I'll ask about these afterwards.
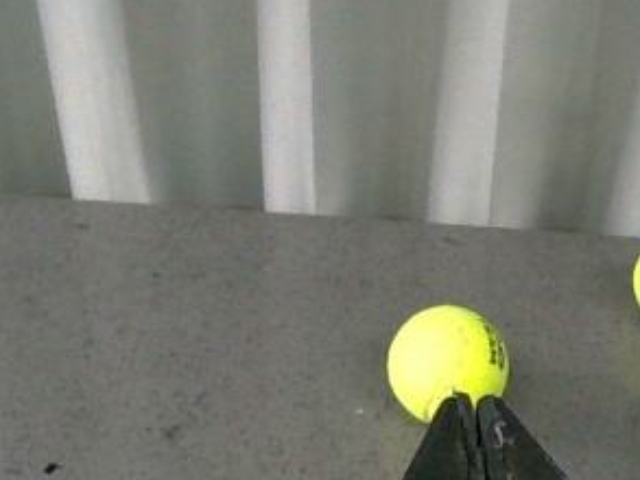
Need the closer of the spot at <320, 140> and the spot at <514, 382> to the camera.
The spot at <514, 382>.

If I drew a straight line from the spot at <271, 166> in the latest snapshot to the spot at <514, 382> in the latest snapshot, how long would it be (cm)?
26.5 cm.

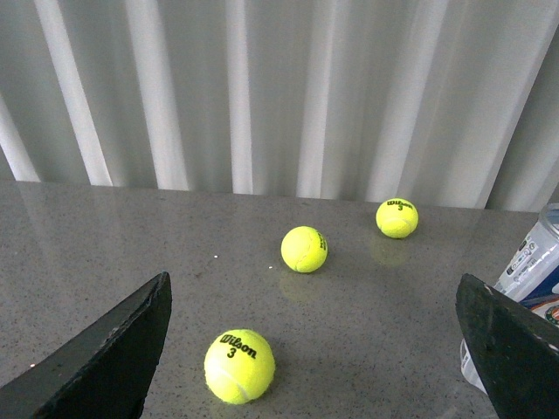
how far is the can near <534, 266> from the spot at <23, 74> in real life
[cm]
80.0 cm.

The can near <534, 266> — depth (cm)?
28.3 cm.

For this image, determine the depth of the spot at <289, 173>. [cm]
70.1 cm.

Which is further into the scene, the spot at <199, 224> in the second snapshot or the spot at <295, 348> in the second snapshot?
The spot at <199, 224> in the second snapshot.

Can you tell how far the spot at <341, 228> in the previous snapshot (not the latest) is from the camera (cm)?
68.6 cm.

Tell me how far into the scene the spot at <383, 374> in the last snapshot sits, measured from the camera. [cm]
37.8 cm.

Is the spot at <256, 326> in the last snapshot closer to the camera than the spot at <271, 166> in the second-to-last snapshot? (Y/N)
Y.

